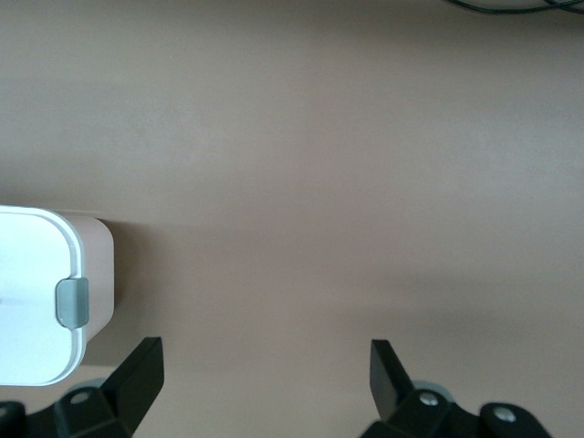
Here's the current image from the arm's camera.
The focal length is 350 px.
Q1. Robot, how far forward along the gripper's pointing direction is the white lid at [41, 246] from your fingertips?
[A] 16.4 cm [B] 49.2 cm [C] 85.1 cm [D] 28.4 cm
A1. [D]

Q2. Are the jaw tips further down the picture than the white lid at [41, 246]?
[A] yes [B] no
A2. [A]

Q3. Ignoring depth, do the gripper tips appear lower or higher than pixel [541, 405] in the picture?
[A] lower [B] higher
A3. [B]

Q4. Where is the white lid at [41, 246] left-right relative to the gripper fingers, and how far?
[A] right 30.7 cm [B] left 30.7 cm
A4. [B]

